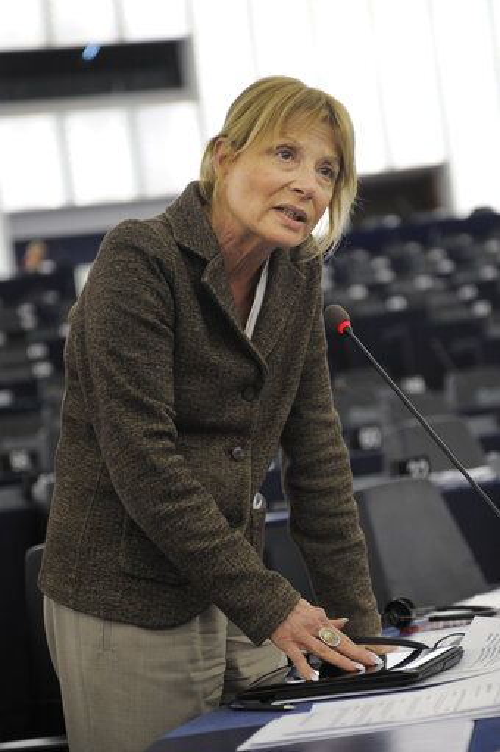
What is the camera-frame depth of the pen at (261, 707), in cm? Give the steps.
Opposite edges: (230, 705), (294, 707)
True span parallel to the image plane ≈ 8.0 cm
Span in pixels = sqrt((294 - 230)^2 + (707 - 705)^2) = 64 px
Focal length ≈ 2160 px
Distance from the camera = focal length * true span / span in pixels = 2160 * 8.0 / 64 = 270.0 cm
